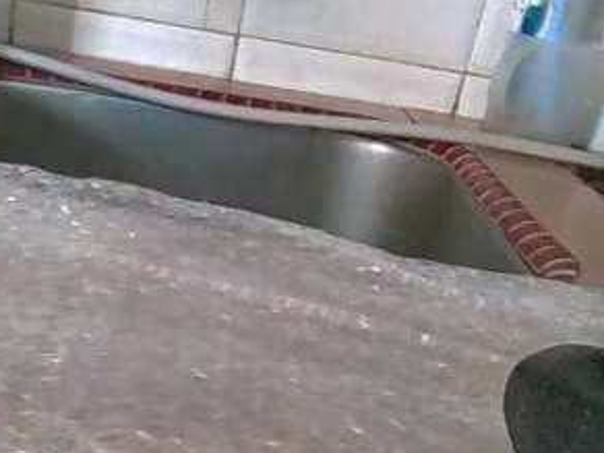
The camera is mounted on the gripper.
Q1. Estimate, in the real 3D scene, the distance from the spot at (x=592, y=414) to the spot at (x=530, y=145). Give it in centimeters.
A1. 57 centimeters.

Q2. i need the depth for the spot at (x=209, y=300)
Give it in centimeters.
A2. 25 centimeters.

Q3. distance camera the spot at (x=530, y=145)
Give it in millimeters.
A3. 641 millimeters.

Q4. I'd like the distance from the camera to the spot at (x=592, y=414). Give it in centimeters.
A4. 9 centimeters.

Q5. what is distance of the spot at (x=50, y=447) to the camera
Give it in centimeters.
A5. 18 centimeters.

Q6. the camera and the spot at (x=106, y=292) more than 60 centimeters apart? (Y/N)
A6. N.

